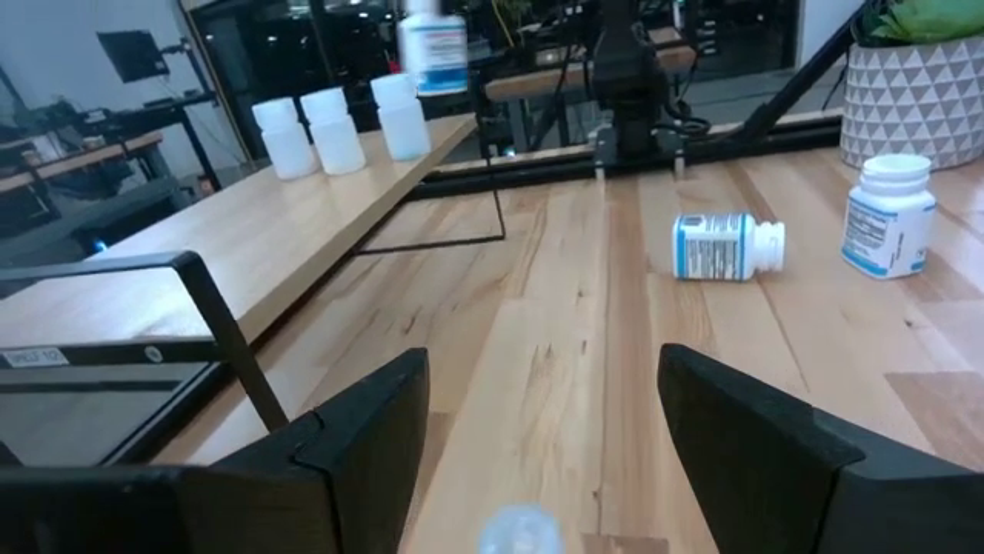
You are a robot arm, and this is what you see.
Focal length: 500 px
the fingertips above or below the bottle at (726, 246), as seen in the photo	below
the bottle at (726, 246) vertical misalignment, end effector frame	down by 0.054 meters
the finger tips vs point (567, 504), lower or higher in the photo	higher
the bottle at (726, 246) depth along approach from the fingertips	0.289 meters
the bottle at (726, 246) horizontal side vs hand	right
